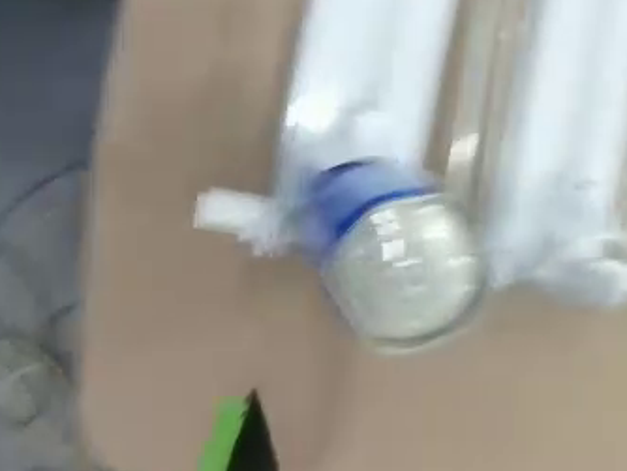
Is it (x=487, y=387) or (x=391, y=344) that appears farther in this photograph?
(x=487, y=387)

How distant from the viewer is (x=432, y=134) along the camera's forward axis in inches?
13.47

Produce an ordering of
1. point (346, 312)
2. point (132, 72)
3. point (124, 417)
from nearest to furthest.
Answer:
point (346, 312) → point (132, 72) → point (124, 417)

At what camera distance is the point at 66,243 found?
4.153 feet

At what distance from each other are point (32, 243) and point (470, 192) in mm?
1105

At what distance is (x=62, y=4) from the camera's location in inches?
46.06

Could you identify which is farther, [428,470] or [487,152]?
[428,470]

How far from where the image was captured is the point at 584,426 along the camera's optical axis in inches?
15.49

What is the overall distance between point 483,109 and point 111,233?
0.664 feet

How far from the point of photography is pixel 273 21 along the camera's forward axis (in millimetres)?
324

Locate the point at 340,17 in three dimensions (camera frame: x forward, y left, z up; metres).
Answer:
(0.322, -0.011, 0.107)

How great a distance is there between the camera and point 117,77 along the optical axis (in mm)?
322

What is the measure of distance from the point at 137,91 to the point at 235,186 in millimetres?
68

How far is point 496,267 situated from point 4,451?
1.336 m

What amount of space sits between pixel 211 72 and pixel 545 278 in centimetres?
21.0

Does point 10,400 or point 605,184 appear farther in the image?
point 10,400

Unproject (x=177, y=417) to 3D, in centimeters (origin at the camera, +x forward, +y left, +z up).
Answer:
(36.3, 7.7, -10.0)

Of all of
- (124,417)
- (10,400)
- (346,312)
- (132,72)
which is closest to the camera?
(346,312)

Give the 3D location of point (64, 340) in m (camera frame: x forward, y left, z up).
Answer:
(1.303, 0.505, -0.210)

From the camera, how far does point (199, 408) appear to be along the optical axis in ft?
1.193

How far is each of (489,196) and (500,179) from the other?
0.036 feet

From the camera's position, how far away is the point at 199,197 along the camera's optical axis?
1.111 ft

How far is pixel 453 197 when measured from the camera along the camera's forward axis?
13.76 inches
